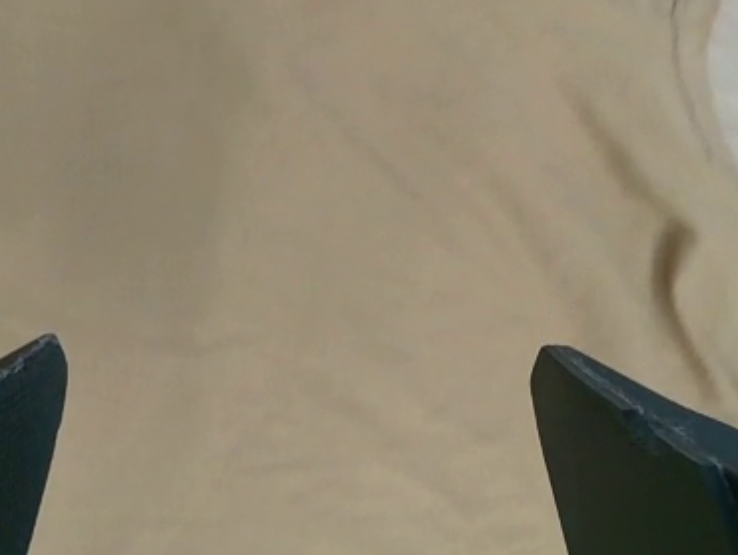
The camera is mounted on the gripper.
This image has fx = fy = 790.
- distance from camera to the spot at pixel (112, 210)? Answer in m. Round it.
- It's roughly 0.27m from the lens.
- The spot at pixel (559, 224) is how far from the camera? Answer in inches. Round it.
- Roughly 15in.
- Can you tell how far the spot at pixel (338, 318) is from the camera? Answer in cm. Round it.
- 32cm, roughly.
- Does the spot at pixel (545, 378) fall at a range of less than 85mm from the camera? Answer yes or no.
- no
